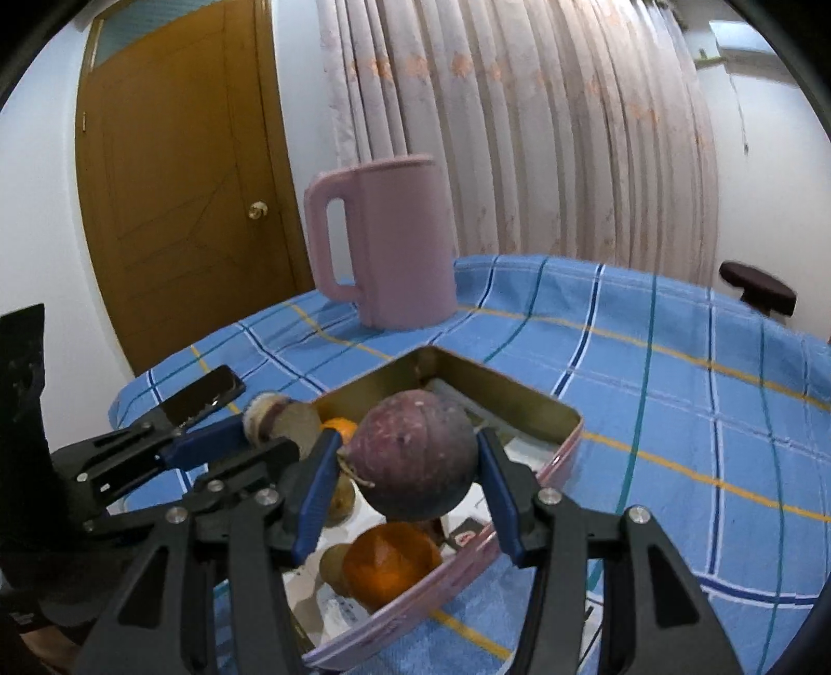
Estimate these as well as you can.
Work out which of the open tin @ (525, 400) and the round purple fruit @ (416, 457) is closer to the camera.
round purple fruit

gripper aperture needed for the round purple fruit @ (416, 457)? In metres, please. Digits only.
0.045

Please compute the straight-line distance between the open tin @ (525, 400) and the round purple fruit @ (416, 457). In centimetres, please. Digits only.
13.1

